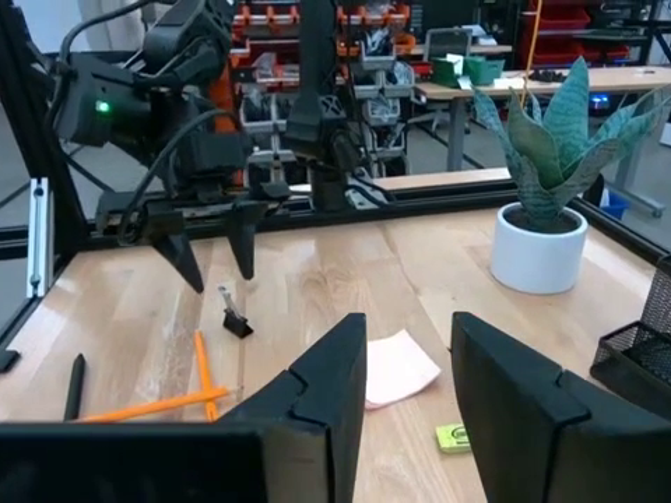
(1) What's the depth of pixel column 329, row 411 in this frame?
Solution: The depth is 6.1 cm.
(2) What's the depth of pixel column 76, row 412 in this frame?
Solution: The depth is 37.4 cm.
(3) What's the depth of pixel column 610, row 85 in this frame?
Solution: The depth is 229.2 cm.
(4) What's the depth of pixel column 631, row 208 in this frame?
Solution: The depth is 267.8 cm.
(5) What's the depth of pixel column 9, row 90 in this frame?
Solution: The depth is 53.6 cm.
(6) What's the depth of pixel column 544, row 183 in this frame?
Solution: The depth is 45.0 cm.
